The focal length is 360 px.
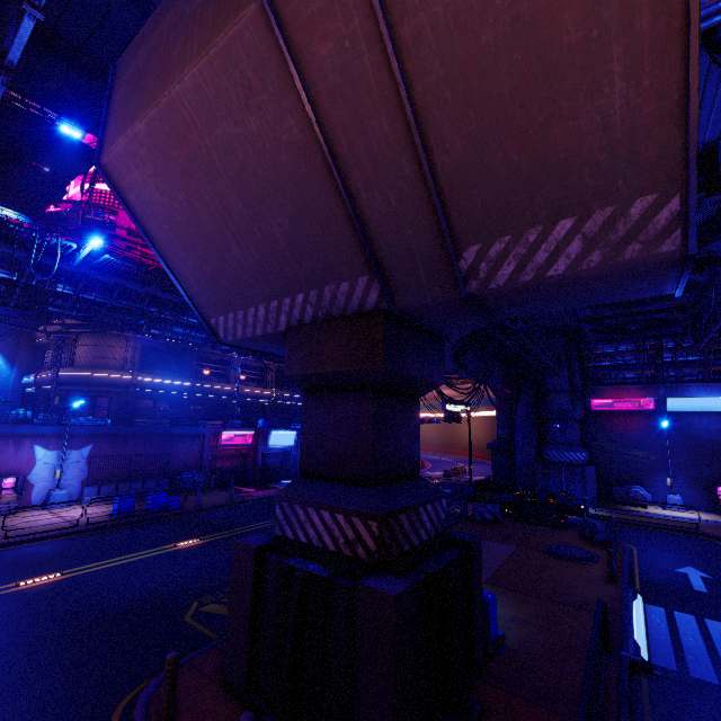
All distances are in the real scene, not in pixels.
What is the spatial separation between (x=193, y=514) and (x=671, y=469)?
32.9 m

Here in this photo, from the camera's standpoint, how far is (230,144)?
6395mm

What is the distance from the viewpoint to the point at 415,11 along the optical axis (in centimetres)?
427

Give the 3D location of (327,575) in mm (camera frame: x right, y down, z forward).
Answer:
(-584, 3774, 6340)

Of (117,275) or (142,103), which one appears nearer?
(142,103)

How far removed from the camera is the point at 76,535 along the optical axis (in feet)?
54.5

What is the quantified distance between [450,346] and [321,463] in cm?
1348

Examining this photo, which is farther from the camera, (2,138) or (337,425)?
(2,138)

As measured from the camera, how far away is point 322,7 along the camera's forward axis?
4.64m

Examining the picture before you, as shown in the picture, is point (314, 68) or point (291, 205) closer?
point (314, 68)

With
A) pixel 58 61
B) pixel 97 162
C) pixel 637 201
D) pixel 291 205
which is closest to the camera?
pixel 637 201

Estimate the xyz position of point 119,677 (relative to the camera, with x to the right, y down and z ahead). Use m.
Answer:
(-5.08, 6.69, 7.61)

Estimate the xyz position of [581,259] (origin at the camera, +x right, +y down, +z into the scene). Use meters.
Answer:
(3.09, -1.41, 5.03)

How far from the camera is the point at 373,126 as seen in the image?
520cm

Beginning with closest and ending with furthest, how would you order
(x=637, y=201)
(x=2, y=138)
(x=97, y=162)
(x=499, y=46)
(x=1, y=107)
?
(x=499, y=46) < (x=637, y=201) < (x=97, y=162) < (x=1, y=107) < (x=2, y=138)

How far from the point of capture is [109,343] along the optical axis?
2981cm

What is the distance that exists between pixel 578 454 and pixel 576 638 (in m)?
20.9

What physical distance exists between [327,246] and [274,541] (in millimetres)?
6196

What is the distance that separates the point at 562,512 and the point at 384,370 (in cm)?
1989

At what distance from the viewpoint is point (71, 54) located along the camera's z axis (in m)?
14.0

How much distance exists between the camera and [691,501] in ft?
83.5

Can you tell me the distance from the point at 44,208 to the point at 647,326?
132 ft

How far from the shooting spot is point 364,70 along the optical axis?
4840 millimetres
